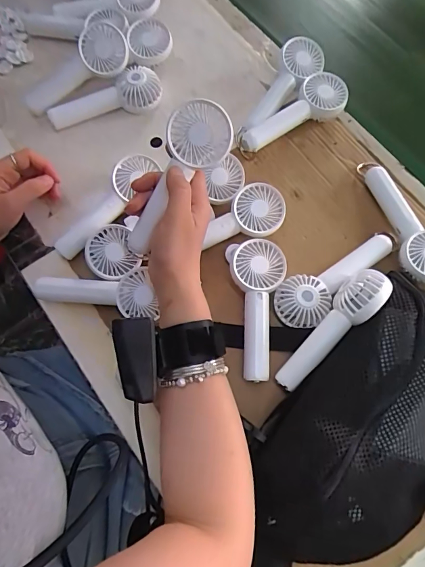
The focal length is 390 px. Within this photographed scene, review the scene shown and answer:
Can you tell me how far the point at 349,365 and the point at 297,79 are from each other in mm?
357

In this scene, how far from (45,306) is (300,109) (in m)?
0.373

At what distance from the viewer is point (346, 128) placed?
486mm

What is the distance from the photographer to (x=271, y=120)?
457mm

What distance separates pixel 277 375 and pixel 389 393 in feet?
0.328

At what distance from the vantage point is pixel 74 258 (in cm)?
42.5

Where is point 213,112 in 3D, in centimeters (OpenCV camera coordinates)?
(0.1, -14.7, 33.1)

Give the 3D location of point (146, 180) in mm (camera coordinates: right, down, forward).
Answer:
(-61, -95, 357)

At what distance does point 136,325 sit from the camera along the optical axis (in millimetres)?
319

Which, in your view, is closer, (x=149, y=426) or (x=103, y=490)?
(x=149, y=426)

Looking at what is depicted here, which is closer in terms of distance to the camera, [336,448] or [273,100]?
[336,448]

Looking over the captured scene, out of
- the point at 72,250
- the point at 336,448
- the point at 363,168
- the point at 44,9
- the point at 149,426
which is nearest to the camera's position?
the point at 336,448

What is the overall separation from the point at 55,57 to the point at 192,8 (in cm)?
20.3

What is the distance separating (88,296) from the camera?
39.6 centimetres

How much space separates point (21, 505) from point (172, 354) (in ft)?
0.470

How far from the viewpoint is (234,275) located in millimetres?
401

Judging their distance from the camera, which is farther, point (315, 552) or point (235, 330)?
point (235, 330)

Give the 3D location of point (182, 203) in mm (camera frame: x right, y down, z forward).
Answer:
(-25, -67, 321)

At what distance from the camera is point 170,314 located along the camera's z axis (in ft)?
1.122

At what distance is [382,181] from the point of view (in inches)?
17.37

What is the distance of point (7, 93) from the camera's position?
19.47 inches

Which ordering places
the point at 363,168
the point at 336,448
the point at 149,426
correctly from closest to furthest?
the point at 336,448
the point at 149,426
the point at 363,168

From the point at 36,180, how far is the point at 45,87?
0.516 feet
